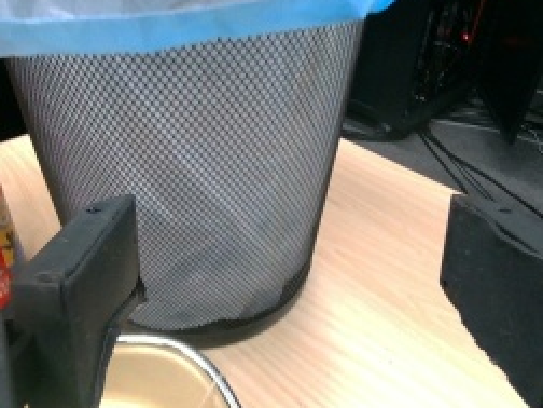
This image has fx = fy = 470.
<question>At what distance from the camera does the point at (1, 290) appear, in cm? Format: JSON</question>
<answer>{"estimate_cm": 33.0}</answer>
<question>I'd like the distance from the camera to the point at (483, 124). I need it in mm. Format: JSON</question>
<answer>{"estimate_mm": 2017}</answer>
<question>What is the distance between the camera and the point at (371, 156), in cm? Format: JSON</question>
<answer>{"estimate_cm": 55.2}</answer>
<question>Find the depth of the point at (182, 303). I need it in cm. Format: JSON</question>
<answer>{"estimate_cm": 30.8}</answer>
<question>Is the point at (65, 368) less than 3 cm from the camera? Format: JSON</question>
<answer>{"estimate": false}</answer>
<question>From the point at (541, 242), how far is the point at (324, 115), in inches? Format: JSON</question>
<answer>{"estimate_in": 7.3}</answer>
